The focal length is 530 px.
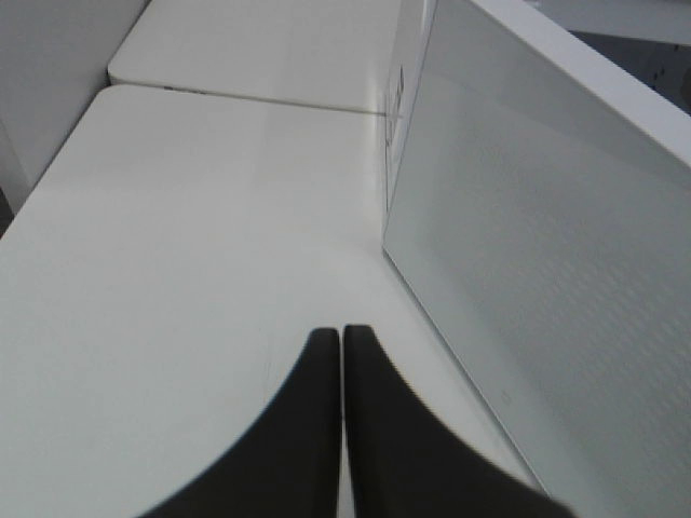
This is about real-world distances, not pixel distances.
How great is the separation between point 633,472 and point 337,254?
304 millimetres

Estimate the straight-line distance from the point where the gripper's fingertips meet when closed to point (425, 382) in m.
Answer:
0.325

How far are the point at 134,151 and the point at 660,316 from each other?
0.561 m

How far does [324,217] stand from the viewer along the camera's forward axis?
0.562m

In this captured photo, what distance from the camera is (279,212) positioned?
1.852 feet

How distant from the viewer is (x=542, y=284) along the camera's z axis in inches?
12.77

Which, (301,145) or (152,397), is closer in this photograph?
(152,397)

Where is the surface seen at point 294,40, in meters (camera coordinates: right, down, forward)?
(-0.074, -0.294, 0.805)

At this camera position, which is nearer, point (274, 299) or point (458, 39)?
point (458, 39)

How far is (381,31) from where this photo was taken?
82.1 centimetres

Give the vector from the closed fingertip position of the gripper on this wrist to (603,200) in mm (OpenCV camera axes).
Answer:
(129, -49, 147)

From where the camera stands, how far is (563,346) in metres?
0.321

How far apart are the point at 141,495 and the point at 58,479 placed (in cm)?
5.8

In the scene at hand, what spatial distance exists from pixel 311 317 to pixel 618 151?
28.9cm

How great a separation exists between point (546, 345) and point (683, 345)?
96 mm

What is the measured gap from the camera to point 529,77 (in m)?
0.287

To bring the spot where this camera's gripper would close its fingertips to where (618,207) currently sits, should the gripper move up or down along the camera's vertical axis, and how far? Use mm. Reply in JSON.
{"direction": "up", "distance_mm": 45}

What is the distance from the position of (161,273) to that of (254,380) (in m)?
0.148

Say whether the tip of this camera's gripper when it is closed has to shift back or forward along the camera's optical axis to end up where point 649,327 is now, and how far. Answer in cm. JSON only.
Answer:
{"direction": "forward", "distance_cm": 14.0}

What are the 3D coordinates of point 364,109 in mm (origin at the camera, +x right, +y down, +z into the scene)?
(27, -166, 703)

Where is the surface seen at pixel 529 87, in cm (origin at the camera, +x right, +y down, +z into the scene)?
(10.0, -8.0, 28.9)

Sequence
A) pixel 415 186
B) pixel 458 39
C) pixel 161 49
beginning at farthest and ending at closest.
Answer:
pixel 161 49, pixel 415 186, pixel 458 39

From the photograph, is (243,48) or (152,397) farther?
(243,48)

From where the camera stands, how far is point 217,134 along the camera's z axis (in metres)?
0.658

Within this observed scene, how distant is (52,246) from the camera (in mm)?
517

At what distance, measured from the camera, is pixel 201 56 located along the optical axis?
0.776 meters

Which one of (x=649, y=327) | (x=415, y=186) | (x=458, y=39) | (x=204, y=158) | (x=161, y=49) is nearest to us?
(x=649, y=327)
